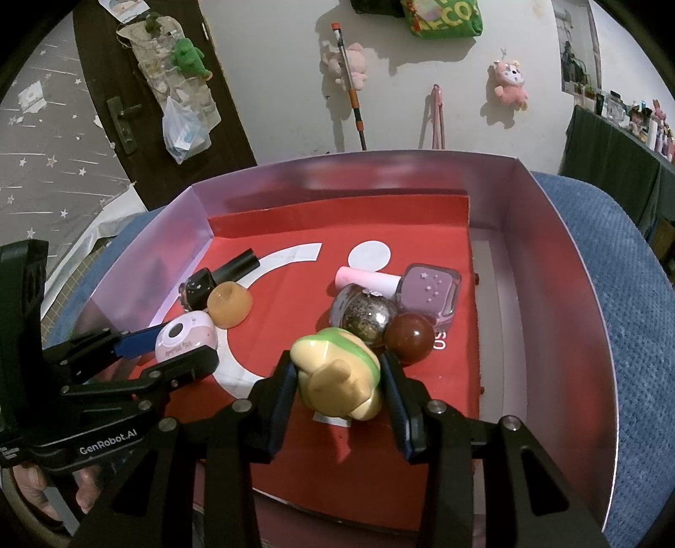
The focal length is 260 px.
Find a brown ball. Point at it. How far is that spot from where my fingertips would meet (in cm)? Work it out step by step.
Where the fingertips would meet: pixel (340, 363), depth ≈ 12.9 cm
Brown ball: pixel (409, 337), depth ≈ 12.1 cm
Forward = object depth − fingertip depth = 12.1 − 12.9 = -0.8 cm
Right of the fingertips ≈ 3.4 cm
Down from the fingertips ≈ -1.5 cm
Total distance = √(forward² + right² + down²) = √((-0.8)² + 3.4² + (-1.5)²) = 3.8 cm
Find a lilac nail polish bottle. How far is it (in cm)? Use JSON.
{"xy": [426, 293], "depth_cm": 13.6}
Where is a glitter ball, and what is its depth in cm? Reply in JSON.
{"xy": [365, 316], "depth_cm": 13.2}
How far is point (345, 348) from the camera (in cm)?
10.2
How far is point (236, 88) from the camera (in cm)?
100.8
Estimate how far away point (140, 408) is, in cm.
8.1
